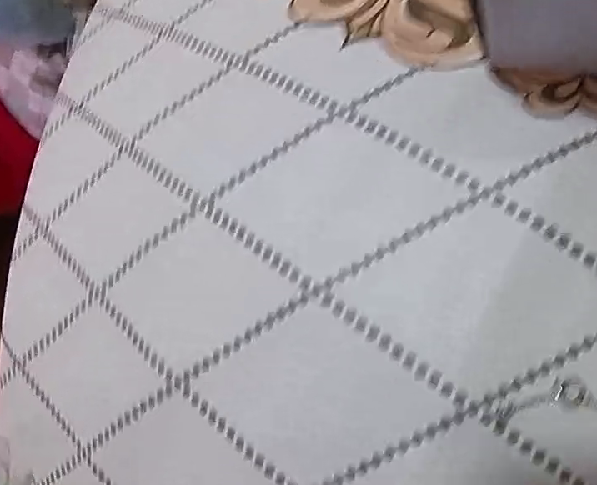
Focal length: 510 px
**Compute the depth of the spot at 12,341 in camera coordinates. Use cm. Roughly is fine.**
23 cm

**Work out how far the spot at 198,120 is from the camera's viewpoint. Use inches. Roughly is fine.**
8 in

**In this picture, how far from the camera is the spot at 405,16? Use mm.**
191 mm

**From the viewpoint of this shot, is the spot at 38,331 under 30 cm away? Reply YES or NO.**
YES

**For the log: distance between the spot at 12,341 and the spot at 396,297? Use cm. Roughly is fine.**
20 cm

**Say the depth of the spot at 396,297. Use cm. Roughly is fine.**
16 cm

